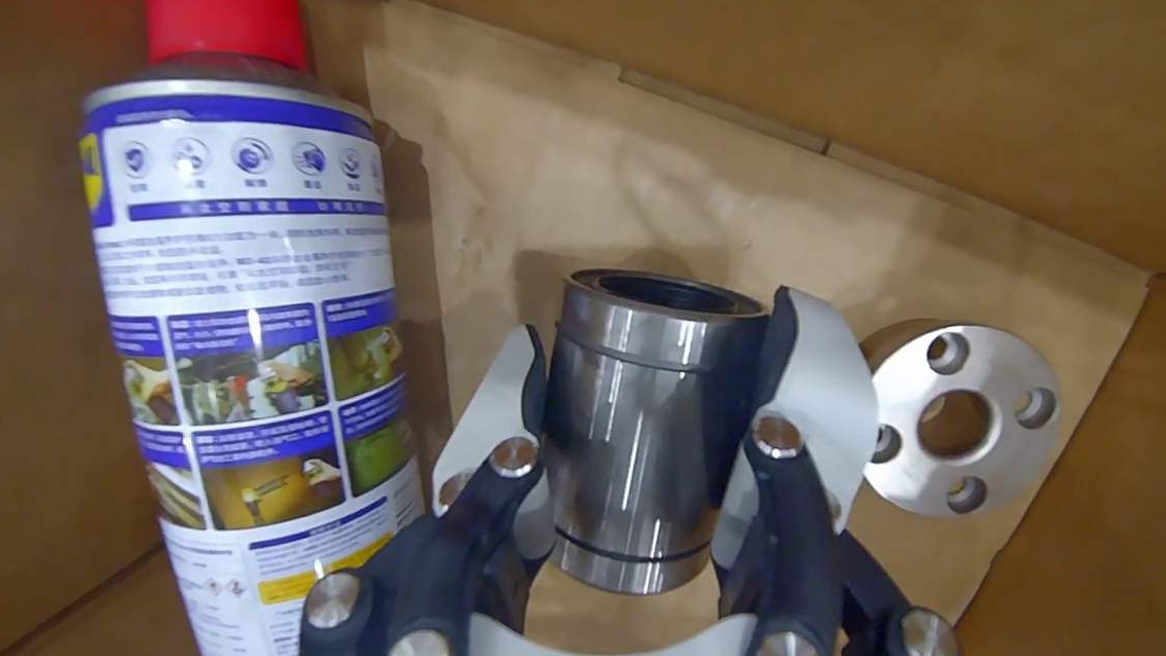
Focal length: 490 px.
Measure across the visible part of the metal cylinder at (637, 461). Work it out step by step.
Physical size ≈ 7.5 cm
Opposite edges: (614, 590), (670, 278)
Apparent size = √((670 − 614)² + (590 − 278)²) = 317 px
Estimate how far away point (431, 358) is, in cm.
16.7
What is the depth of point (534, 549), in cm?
9.3
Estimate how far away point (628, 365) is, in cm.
9.6
